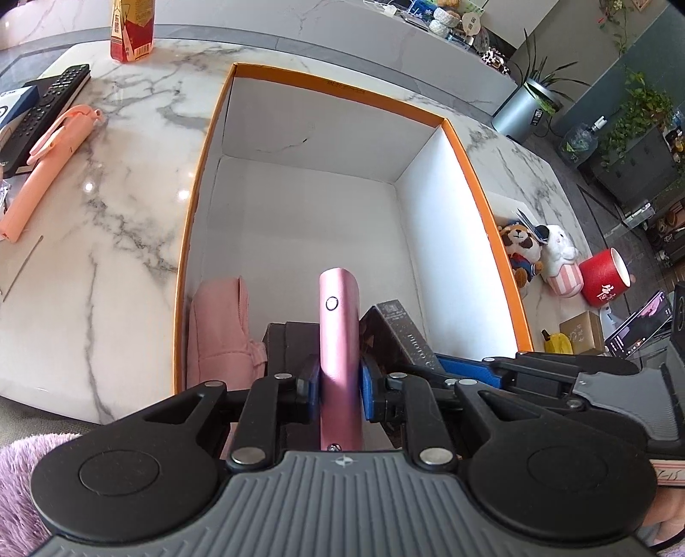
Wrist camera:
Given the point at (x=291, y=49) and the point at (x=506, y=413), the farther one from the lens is the point at (x=291, y=49).
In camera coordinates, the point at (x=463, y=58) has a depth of 138.1 cm.
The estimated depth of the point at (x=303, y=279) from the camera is 28.3 cm.
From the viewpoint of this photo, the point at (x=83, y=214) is 22.3 cm away.
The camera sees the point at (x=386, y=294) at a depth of 30.8 cm.
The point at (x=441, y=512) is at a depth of 4.3 cm.
